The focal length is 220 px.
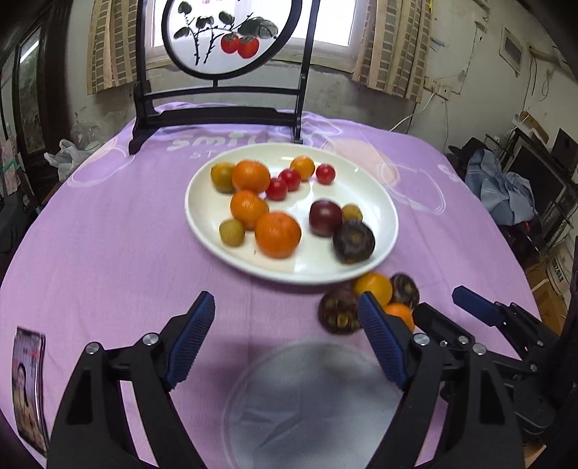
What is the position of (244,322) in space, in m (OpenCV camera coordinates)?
(-0.036, 0.073, 0.179)

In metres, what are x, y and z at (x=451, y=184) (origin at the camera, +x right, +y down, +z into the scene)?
(0.377, -0.121, 0.390)

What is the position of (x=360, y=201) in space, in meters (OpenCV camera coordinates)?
(0.106, -0.051, 0.300)

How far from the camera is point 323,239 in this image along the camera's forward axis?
0.805 feet

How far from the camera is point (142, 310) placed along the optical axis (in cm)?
16.8

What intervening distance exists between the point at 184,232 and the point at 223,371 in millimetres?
158

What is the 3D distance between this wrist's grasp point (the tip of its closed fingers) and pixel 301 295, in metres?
0.076

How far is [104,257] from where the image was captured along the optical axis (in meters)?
0.194

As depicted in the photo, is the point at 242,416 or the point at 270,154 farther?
the point at 270,154

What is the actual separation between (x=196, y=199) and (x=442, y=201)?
0.411 m

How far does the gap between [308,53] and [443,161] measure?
444mm

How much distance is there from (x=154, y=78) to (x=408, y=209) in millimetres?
1197

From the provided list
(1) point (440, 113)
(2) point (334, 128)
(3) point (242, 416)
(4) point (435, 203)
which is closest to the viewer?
(3) point (242, 416)

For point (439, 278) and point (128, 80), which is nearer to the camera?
point (439, 278)

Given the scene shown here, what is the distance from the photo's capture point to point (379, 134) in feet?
1.598

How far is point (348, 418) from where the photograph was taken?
0.128 m

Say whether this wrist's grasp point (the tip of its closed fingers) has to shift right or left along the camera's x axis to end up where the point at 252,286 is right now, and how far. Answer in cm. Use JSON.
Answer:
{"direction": "left", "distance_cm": 3.1}

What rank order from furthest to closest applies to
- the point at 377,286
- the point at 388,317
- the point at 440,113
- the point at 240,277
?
the point at 440,113, the point at 240,277, the point at 377,286, the point at 388,317

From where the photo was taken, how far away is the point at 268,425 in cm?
12.2

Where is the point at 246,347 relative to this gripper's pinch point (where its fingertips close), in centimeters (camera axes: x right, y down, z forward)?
(-3.2, 5.5, 3.4)

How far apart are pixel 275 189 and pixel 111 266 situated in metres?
0.216

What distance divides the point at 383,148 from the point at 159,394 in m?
0.529

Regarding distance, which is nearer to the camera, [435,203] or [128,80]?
[435,203]

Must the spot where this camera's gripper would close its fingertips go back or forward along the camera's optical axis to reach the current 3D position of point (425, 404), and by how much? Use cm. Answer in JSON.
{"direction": "back", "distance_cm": 8.9}

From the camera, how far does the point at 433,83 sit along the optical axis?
0.747m

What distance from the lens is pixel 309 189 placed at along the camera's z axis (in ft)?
1.011

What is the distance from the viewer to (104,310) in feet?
0.513
